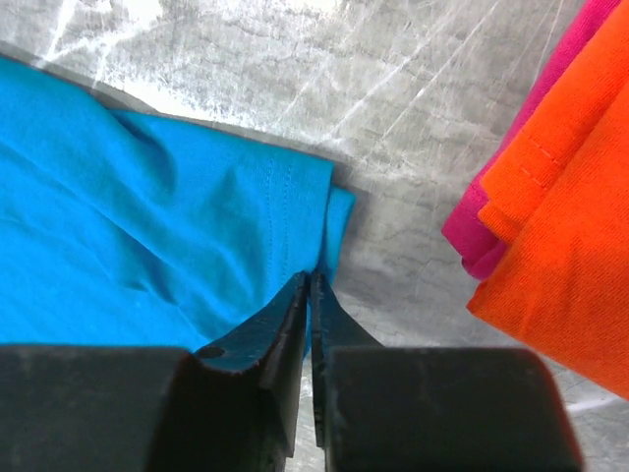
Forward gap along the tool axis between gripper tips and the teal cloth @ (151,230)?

Around 1.6 centimeters to go.

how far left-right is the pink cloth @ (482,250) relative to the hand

5.5 centimeters right, roughly.

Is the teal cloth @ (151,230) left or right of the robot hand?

Easy: left.

